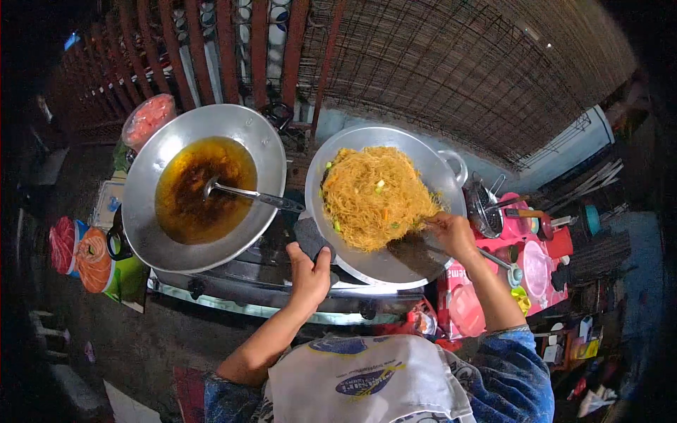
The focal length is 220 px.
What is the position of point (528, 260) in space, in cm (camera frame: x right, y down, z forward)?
(81.4, 18.5, 70.5)

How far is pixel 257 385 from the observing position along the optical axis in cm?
23.4

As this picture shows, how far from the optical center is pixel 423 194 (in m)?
0.505

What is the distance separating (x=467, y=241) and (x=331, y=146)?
334 millimetres

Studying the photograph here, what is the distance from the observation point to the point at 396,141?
52.4 cm

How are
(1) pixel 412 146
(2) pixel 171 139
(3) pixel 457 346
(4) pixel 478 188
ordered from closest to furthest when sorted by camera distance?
(2) pixel 171 139, (1) pixel 412 146, (3) pixel 457 346, (4) pixel 478 188

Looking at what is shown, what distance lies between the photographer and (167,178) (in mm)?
382

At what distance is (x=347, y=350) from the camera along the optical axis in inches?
10.19

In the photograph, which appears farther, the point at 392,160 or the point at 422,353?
the point at 392,160

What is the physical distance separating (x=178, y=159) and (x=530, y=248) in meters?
1.324

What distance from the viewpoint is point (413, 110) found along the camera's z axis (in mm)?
1164

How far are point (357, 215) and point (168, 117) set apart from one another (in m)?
0.882

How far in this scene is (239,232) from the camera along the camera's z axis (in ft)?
1.243

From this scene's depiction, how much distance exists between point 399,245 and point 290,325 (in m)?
0.306

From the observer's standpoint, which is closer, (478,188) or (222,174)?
(222,174)

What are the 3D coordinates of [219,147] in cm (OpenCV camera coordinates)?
(-30.4, -17.2, 43.5)

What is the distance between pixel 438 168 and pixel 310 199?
0.339m

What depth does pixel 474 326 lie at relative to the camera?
55.9cm

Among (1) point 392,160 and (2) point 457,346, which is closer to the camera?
(1) point 392,160

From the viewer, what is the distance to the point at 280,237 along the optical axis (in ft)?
1.490

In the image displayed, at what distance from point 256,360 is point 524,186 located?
235.1 centimetres

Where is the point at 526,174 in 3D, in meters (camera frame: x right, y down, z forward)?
(1.630, -0.409, 1.427)

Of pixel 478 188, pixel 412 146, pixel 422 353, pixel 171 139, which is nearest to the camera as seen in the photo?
pixel 422 353
